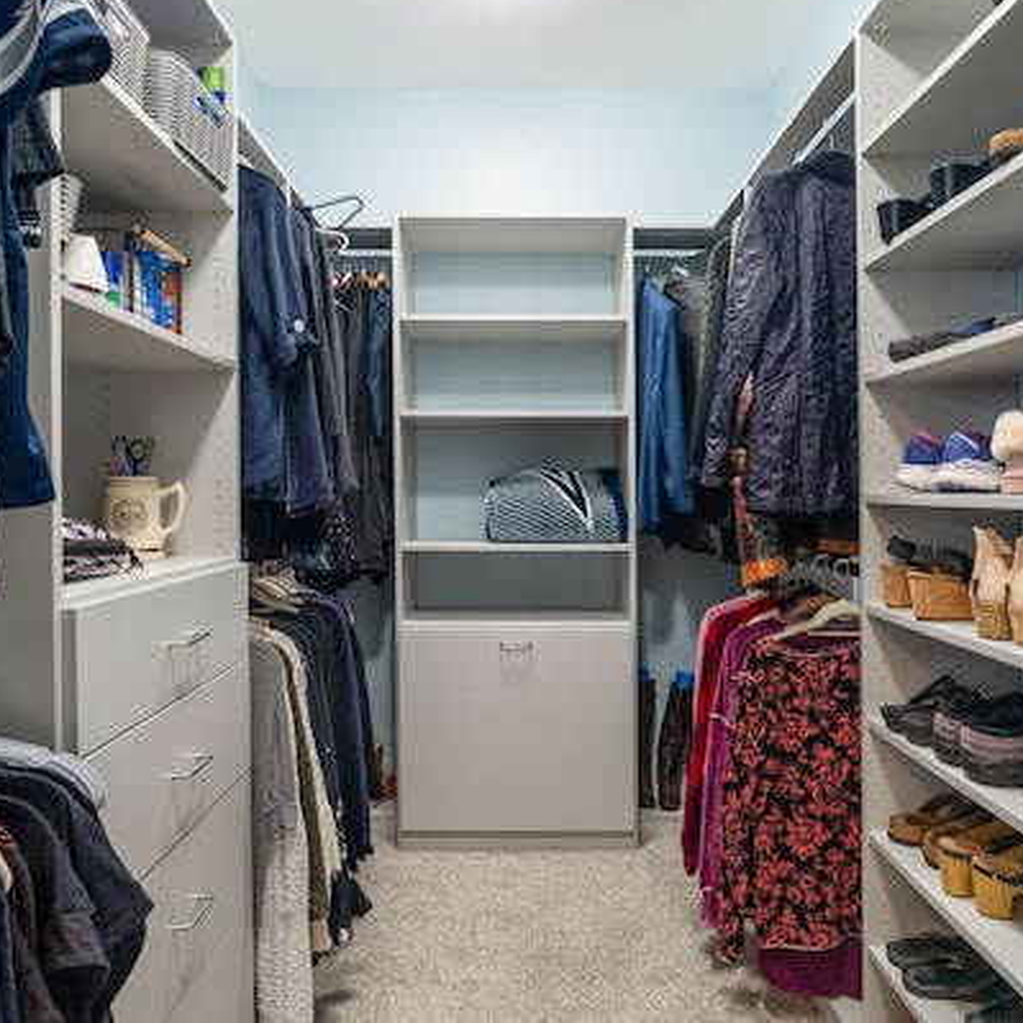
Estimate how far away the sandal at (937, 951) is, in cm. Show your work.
Endpoints: (887, 957), (973, 948)
True size ≈ 16.3 cm
Size in the image = √((973 - 887)² + (957 - 948)²) = 86 px
Focal length ≈ 800 px
Distance = focal length × true size / size in the image = 800 × 16.3 / 86 = 151.6 cm
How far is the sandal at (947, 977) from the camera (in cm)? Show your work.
Endpoints: (901, 975), (1005, 983)
True size ≈ 18.4 cm
Size in the image = √((1005 - 901)² + (983 - 975)²) = 104 px
Distance = focal length × true size / size in the image = 800 × 18.4 / 104 = 141.5 cm
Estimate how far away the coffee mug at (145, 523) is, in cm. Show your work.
Endpoints: (145, 475), (145, 561)
True size ≈ 15.6 cm
Size in the image = 561 - 475 = 86 px
Distance = focal length × true size / size in the image = 800 × 15.6 / 86 = 145.1 cm
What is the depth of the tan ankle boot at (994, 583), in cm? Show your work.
Endpoints: (992, 527), (989, 639)
True size ≈ 17.7 cm
Size in the image = √((992 - 989)² + (639 - 527)²) = 112 px
Distance = focal length × true size / size in the image = 800 × 17.7 / 112 = 126.4 cm
